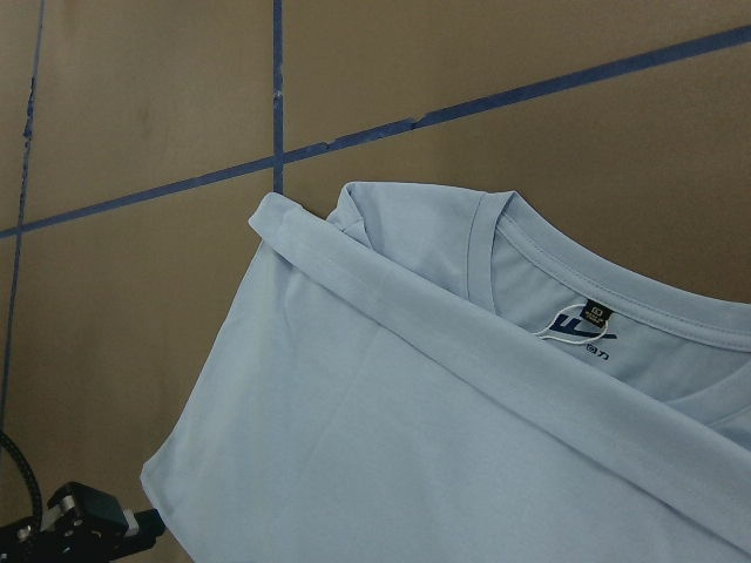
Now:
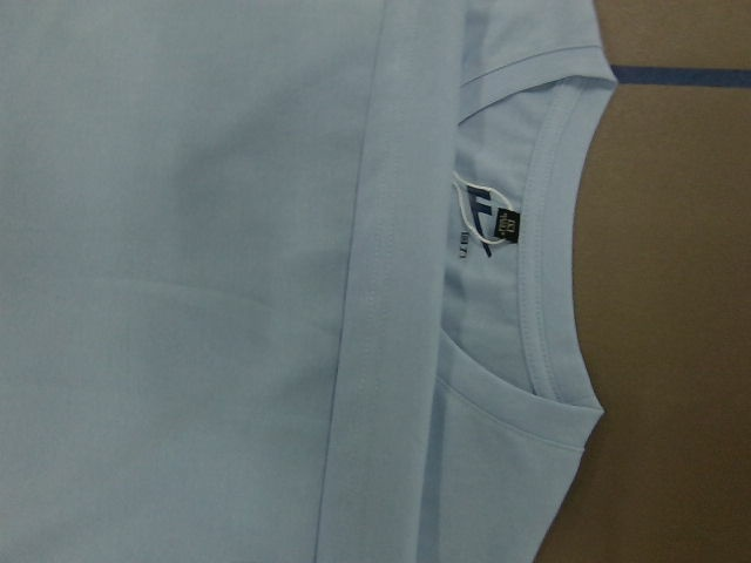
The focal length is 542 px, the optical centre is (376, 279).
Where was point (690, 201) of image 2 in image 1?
[585, 177]
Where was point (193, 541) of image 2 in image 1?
[298, 460]
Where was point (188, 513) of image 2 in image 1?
[294, 444]
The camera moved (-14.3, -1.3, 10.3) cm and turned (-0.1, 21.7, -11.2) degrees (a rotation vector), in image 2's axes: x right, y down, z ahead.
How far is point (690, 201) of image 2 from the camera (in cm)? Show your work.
Same point in image 1: (585, 177)
Lens distortion: small
Without the rotation = (585, 177) rotated by (0.1, -21.7, 11.2) degrees = (386, 204)
Disparity in x = 386 - 690 = -304 px
Pixels from centre = 386 - 376 = 10 px
Depth = (focal length * move right - pixels from centre * move ahead) / disparity = (542 * (-14.3) - 10 * 10.3) / (-304) = (-7750.6 - 103) / (-304) = -7853.6 / (-304) = 25.8 cm
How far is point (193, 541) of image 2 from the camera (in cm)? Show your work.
Same point in image 1: (298, 460)
Lens distortion: small
Without the rotation = (298, 460) rotated by (0.1, -21.7, 11.2) degrees = (24, 443)
Disparity in x = 24 - 193 = -169 px
Pixels from centre = 24 - 376 = -352 px
Depth = (focal length * move right - pixels from centre * move ahead) / disparity = (542 * (-14.3) - (-352) * 10.3) / (-169) = (-7750.6 - (-3625.6)) / (-169) = -4125 / (-169) = 24.4 cm
